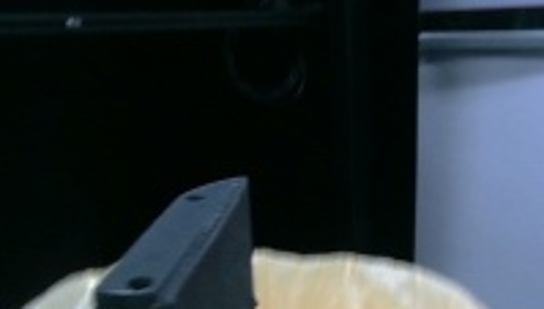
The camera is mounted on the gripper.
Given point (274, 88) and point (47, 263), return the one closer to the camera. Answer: Point (47, 263)
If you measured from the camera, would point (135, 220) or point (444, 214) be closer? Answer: Point (135, 220)
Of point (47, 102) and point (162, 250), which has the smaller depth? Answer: Point (162, 250)
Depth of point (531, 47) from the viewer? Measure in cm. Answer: About 147 cm
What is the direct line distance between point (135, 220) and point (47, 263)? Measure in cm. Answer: About 21 cm
